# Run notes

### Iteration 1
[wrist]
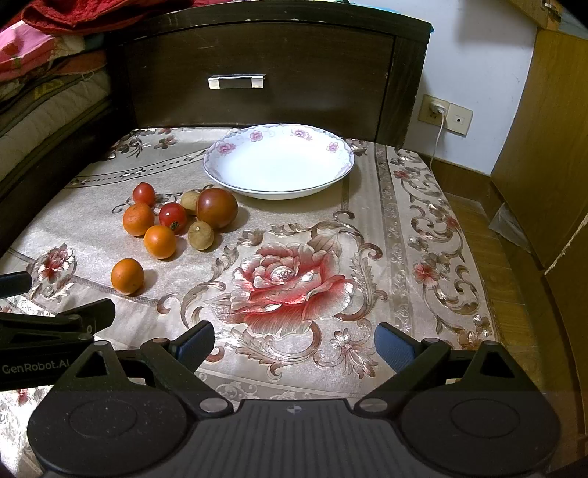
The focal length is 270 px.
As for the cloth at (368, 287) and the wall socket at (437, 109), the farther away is the wall socket.
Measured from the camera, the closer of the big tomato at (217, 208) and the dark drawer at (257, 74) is the big tomato.

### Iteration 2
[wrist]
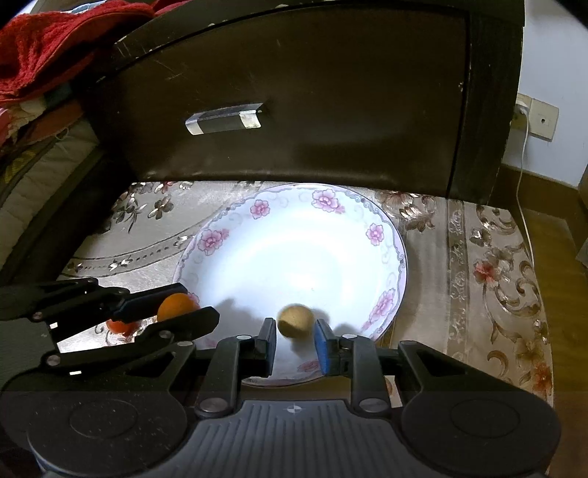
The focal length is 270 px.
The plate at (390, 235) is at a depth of 8 inches.
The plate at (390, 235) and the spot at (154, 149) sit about 13 inches from each other.
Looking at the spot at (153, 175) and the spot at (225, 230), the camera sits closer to the spot at (225, 230).

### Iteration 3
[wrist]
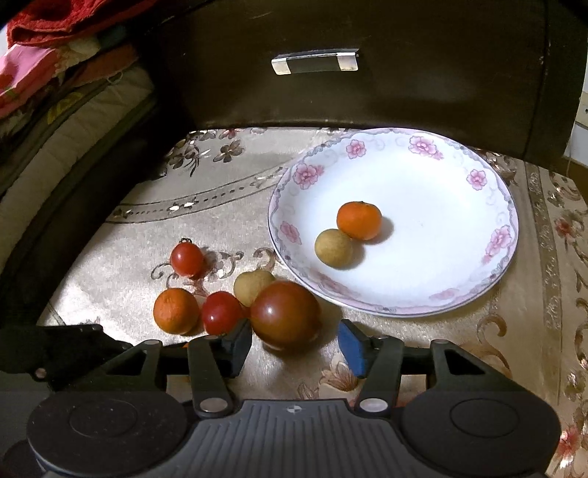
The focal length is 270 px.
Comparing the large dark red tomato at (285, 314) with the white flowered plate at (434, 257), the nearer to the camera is the large dark red tomato.
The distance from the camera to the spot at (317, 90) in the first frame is 14 inches.

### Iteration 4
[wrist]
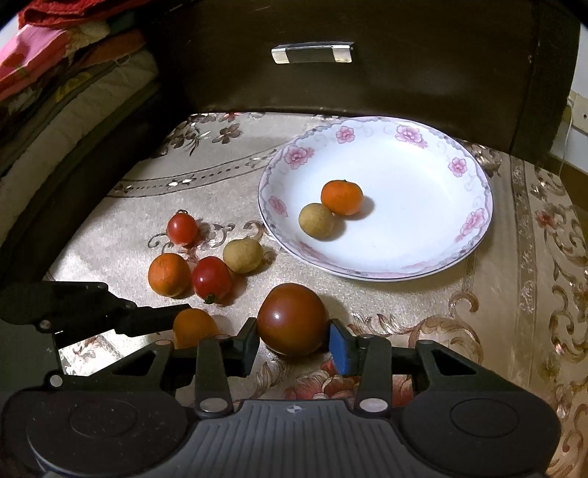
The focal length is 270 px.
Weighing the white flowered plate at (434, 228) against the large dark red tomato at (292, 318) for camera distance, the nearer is the large dark red tomato.
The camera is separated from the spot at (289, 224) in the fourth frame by 8 inches.

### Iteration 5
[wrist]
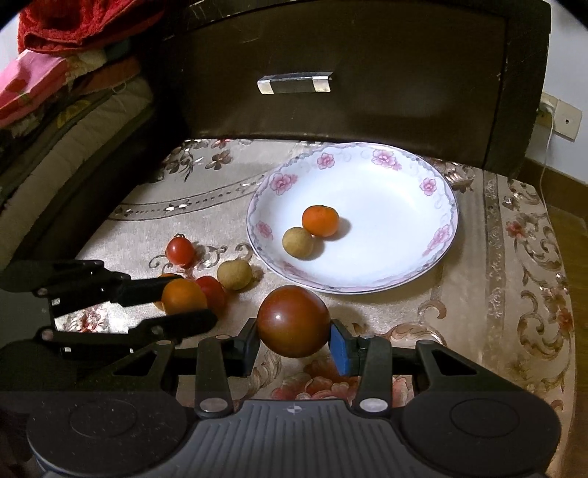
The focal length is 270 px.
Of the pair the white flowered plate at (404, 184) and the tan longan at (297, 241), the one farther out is the white flowered plate.
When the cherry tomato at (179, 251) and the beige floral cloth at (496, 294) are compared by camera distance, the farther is the cherry tomato.
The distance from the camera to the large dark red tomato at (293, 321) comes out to 5 inches.

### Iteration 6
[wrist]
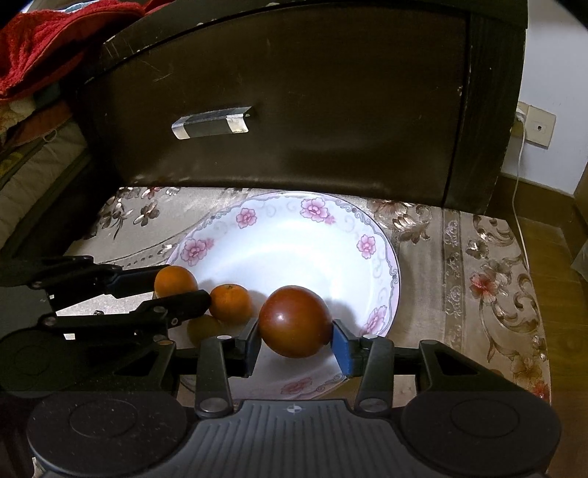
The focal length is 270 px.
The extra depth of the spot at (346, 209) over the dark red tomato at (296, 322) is 3 inches.
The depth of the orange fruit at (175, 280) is 6 inches.
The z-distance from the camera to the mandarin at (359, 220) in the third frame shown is 7 inches.
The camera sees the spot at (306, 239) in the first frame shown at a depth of 10 inches.
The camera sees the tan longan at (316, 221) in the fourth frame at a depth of 7 inches.
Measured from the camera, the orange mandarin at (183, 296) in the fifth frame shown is 6 inches away.
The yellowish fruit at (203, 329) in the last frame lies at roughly 7 inches from the camera.
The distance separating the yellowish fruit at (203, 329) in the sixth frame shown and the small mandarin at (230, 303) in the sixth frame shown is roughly 1 inch.
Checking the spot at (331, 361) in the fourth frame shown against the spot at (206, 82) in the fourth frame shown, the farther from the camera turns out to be the spot at (206, 82) in the fourth frame shown.
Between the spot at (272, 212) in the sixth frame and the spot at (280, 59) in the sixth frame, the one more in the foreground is the spot at (280, 59) in the sixth frame.
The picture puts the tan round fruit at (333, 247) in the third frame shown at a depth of 7 inches.
